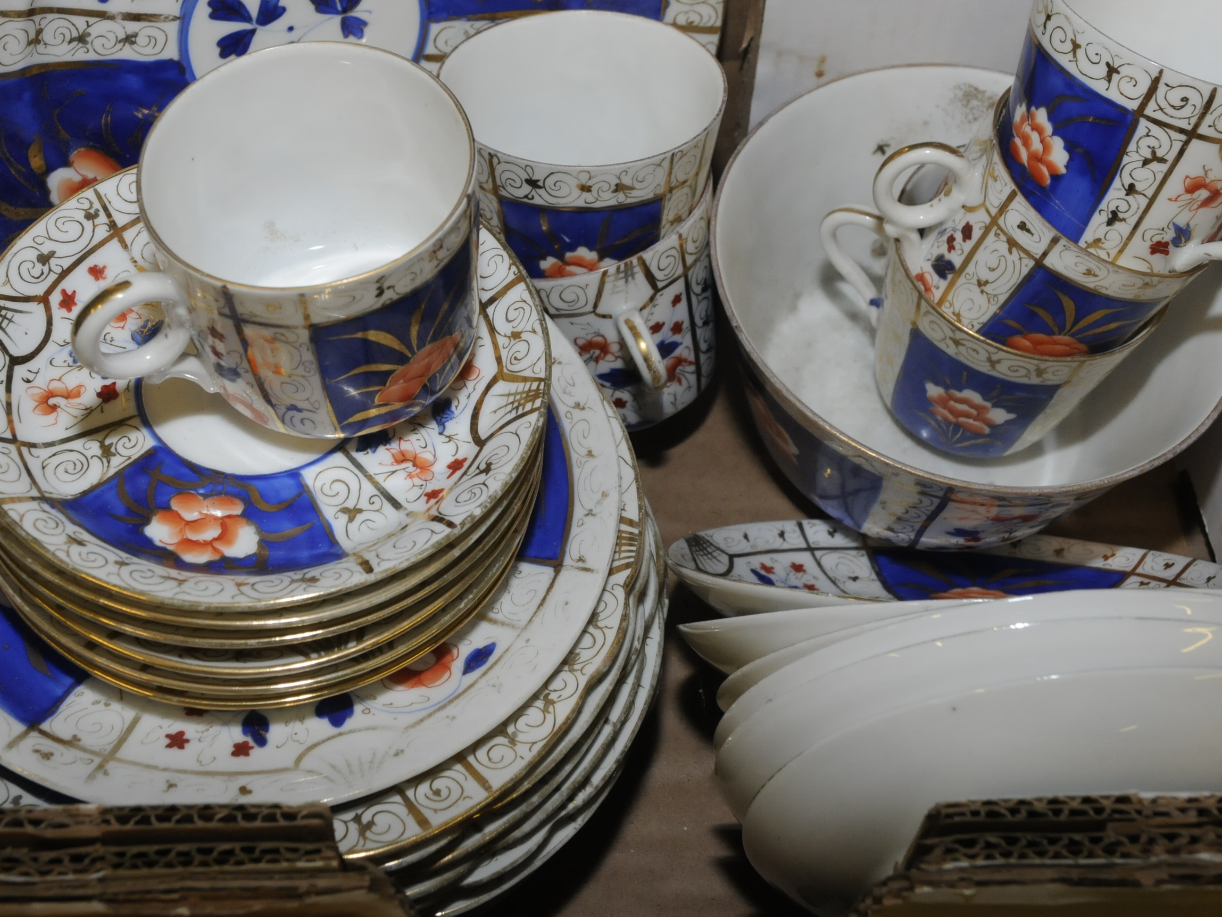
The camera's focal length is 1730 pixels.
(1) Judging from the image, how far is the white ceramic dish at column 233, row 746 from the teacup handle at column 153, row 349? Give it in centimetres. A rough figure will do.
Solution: 10 cm
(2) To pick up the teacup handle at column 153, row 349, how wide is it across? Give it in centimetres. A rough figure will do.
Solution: 3 cm
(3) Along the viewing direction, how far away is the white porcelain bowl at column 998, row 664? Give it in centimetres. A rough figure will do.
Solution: 39 cm
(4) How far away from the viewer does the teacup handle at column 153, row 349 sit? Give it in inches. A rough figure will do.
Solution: 17 in
